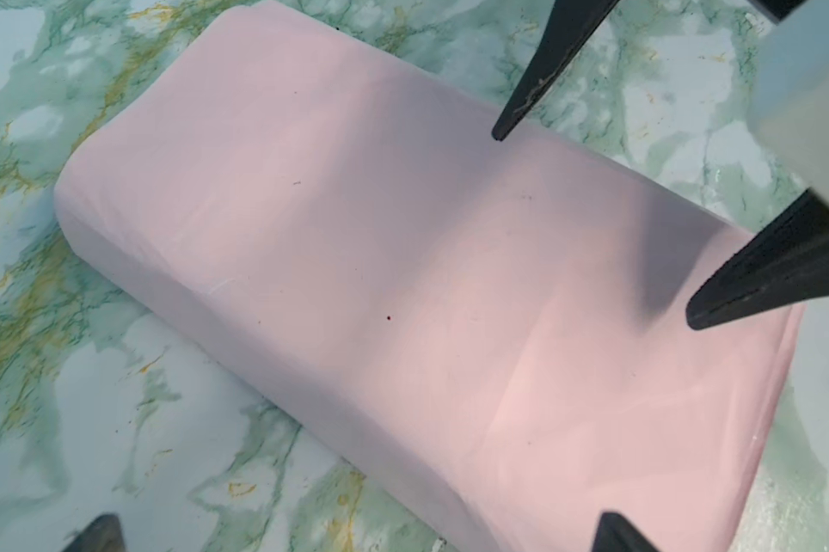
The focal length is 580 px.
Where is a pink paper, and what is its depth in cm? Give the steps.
Location: (442, 285)
Edges: (178, 59), (742, 506)
Size in the image = √((742 − 178)² + (506 − 59)²) = 720 px
Actual size ≈ 27.4 cm
Depth = focal length × actual size ÷ size in the image = 580 × 27.4 ÷ 720 = 22.1 cm
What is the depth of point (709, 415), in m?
0.19
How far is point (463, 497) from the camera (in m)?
0.19
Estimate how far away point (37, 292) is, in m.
0.30
